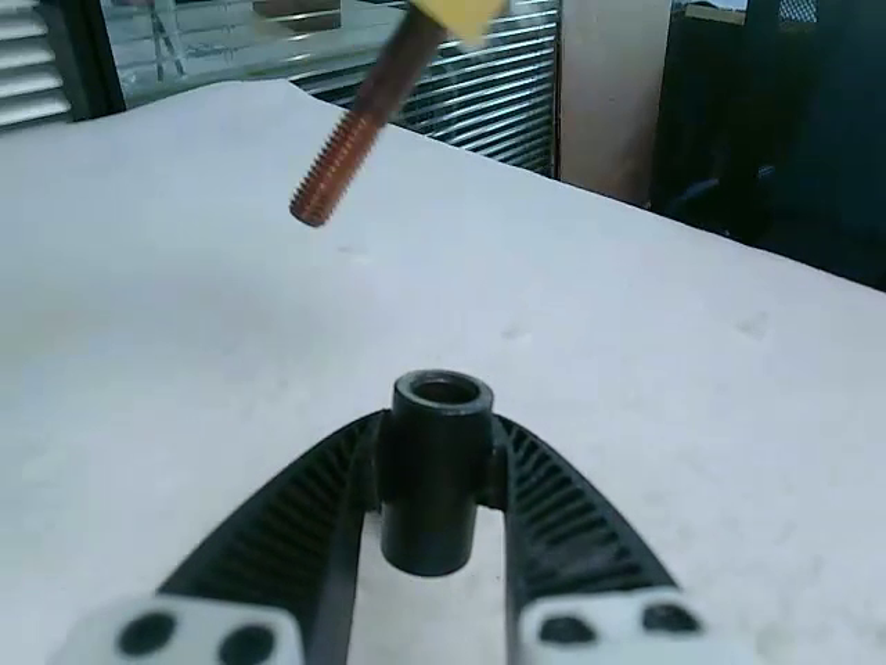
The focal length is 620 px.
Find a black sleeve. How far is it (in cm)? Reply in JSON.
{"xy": [432, 517], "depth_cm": 12.5}
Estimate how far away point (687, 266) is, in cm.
41.8
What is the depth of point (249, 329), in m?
0.336
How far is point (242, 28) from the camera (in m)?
0.795
